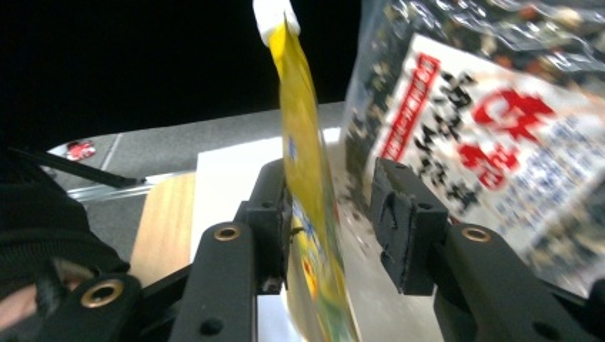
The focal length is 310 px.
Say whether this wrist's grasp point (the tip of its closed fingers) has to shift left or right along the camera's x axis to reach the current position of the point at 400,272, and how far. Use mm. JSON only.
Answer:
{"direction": "right", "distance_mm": 18}

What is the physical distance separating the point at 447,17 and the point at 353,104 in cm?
7.5

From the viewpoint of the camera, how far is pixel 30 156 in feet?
3.85

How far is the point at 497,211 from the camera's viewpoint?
16.1 centimetres

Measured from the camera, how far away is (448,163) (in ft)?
0.55

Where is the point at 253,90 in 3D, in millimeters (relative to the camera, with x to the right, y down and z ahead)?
(-198, -327, 1267)

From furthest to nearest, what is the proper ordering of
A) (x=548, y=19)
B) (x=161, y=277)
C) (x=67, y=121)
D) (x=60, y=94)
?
(x=67, y=121), (x=60, y=94), (x=161, y=277), (x=548, y=19)

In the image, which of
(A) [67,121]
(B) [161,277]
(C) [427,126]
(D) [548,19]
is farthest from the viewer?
(A) [67,121]

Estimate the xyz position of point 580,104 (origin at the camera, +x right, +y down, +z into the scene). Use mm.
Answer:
(111, -26, 123)

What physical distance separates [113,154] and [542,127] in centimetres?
167.4

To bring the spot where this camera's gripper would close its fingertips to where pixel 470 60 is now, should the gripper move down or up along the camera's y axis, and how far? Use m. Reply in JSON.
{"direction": "up", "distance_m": 0.058}

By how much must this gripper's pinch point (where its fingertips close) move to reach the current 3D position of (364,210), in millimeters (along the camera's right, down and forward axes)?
(40, 24, 129)

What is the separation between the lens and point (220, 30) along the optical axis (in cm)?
106.1

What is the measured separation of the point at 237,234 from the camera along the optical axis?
68 millimetres

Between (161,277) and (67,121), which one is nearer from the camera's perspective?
(161,277)

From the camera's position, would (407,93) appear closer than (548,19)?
No

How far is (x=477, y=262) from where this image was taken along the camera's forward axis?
0.06 meters

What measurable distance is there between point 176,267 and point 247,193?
10.2 cm

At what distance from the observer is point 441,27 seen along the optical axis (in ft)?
0.49

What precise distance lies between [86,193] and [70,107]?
357 mm

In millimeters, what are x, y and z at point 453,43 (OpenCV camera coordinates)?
(72, -61, 147)

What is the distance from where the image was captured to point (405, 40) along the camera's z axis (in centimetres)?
16.5

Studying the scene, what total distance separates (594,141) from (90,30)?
1230 millimetres

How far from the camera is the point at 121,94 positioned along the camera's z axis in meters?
1.19

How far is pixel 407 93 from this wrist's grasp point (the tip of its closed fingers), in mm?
92

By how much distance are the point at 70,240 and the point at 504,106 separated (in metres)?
0.29
